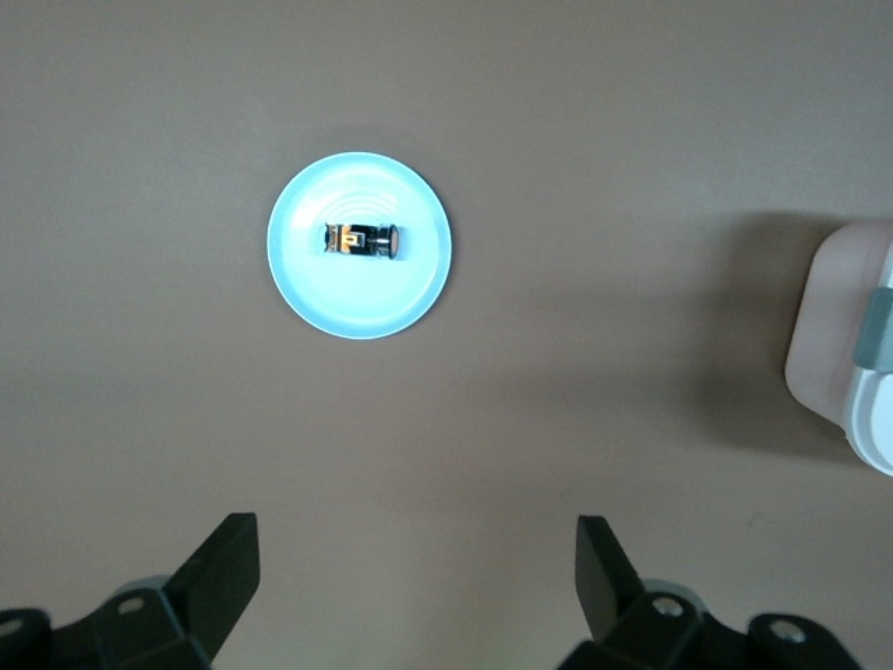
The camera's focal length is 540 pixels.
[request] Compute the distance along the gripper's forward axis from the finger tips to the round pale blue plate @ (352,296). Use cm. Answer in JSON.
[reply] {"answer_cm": 40.9}
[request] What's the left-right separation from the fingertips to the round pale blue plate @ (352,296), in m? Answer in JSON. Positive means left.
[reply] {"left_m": 0.093}
